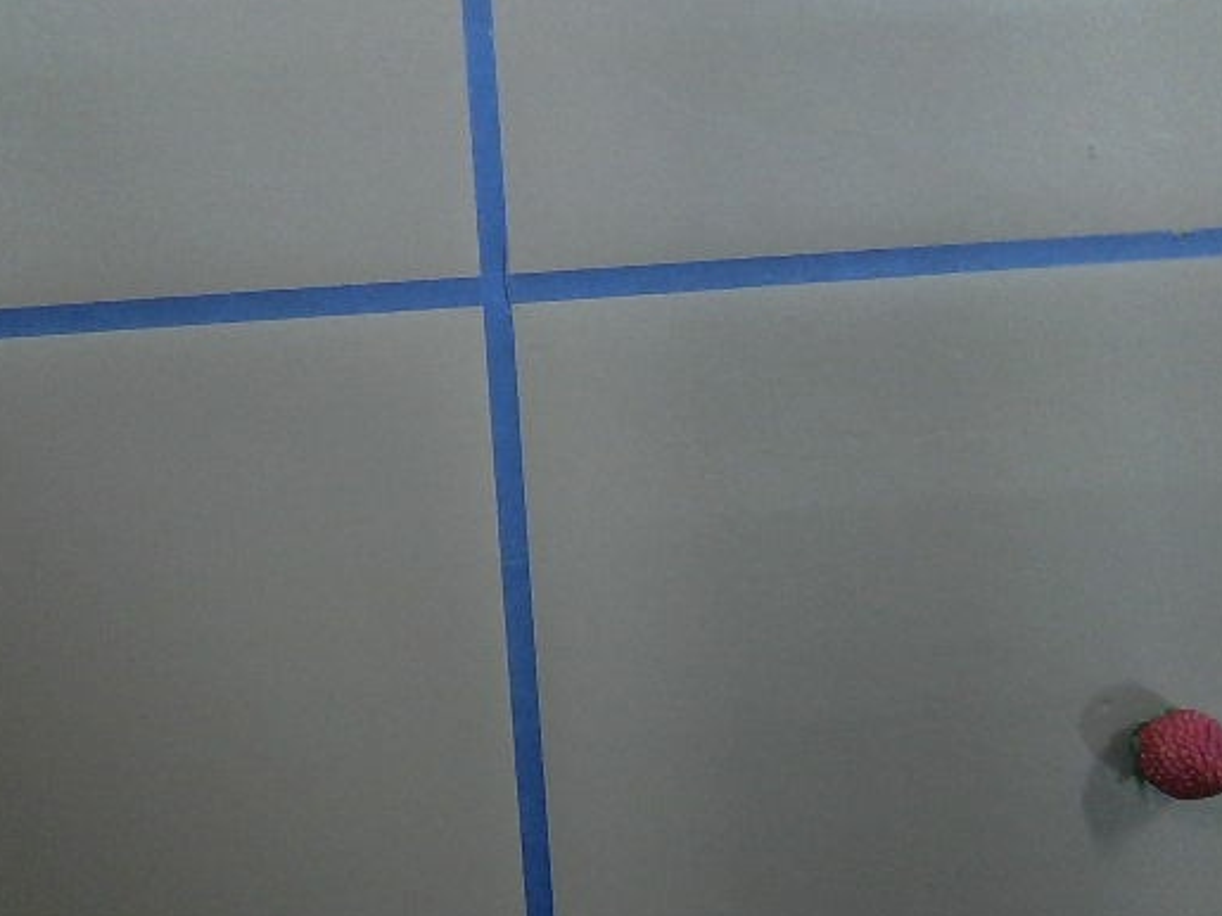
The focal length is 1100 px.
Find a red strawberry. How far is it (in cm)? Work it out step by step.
Location: (1187, 751)
Opposite edges: (1191, 710), (1191, 798)
Span in pixels = 798 - 710 = 88 px
Physical span ~ 2.9 cm
Depth = focal length * physical span / span in pixels = 1100 * 2.9 / 88 = 36.2 cm
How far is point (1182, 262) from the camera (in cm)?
37.9
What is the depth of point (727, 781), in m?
0.394
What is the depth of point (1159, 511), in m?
0.387
